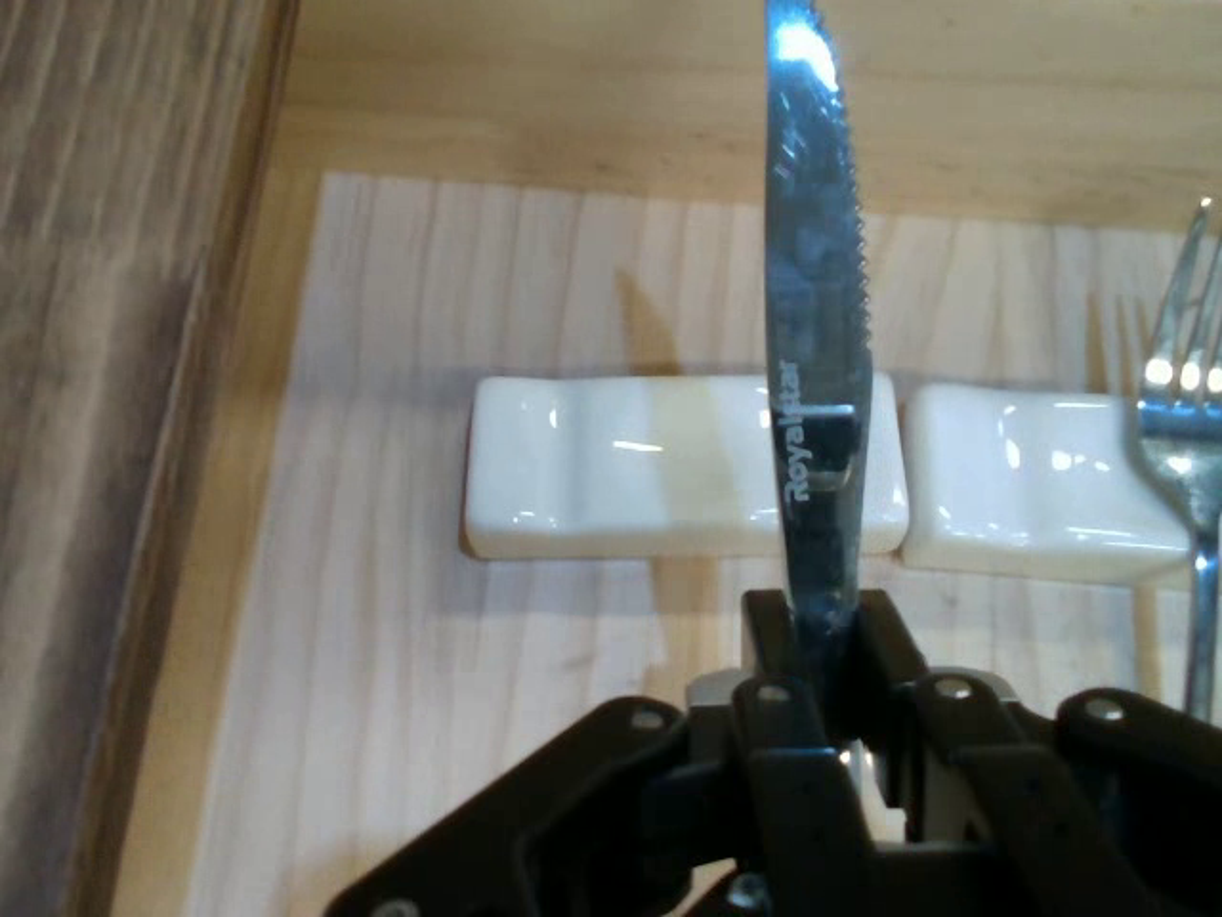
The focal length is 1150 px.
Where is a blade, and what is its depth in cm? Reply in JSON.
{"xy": [816, 304], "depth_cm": 15.6}
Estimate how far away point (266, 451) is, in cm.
30.2
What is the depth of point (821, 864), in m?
0.100
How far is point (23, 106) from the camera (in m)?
0.206
